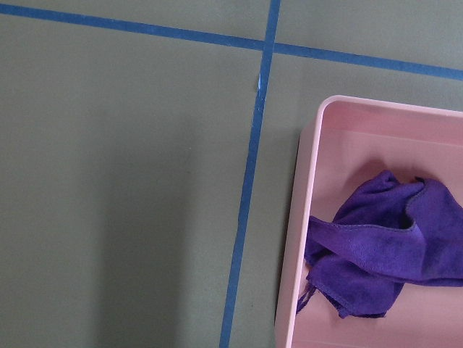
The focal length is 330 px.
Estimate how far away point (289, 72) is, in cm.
34.7
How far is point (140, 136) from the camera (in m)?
0.348
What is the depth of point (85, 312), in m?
0.355
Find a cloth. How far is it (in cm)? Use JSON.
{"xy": [383, 253], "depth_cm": 30.3}
